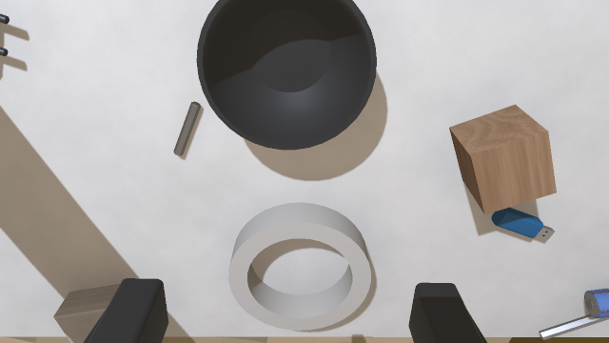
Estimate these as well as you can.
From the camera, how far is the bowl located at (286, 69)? 25.8 cm.
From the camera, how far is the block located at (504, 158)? 24.4 cm.
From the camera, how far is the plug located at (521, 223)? 30.4 cm.
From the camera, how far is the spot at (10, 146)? 28.7 cm.
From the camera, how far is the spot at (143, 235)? 32.3 cm.
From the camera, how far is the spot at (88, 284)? 34.6 cm.
